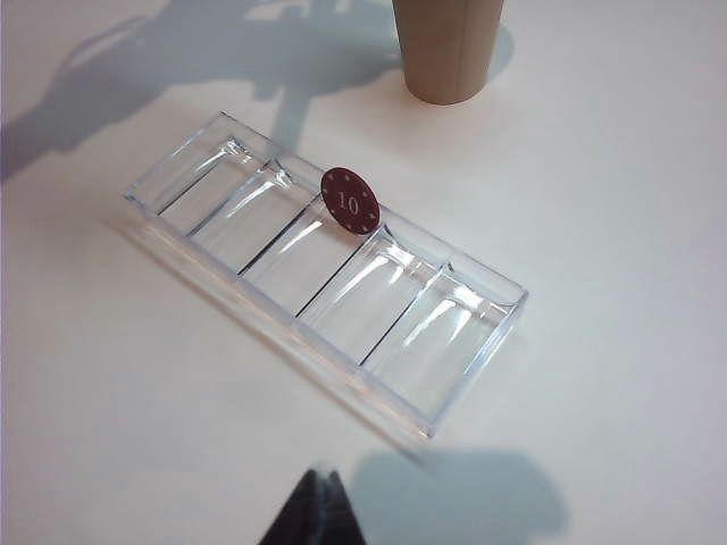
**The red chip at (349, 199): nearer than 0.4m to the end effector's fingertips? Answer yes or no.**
Yes.

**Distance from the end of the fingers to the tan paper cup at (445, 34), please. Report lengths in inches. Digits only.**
9.9

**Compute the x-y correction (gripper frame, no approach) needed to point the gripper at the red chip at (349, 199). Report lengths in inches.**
left 0.2, down 1.0

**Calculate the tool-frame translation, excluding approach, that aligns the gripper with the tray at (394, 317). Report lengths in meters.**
right 0.018, down 0.071

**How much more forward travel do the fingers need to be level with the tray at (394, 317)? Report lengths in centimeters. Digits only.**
14.3

